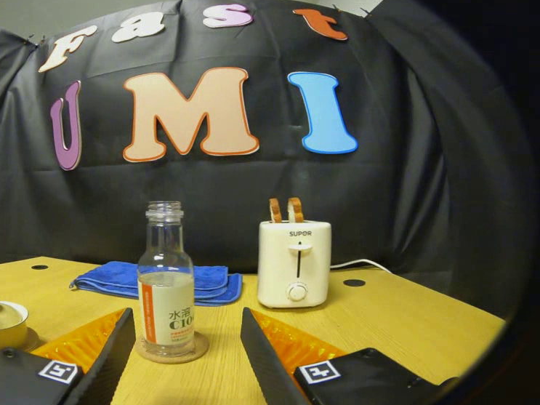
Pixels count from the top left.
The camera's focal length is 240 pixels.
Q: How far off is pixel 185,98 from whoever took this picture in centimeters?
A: 56.0 centimeters
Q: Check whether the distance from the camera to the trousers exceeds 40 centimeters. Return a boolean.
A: no trousers visible
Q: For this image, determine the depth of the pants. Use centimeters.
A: no pants in this image
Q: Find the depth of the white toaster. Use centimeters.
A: 35.8 centimeters
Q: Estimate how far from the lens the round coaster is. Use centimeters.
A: 22.3 centimeters
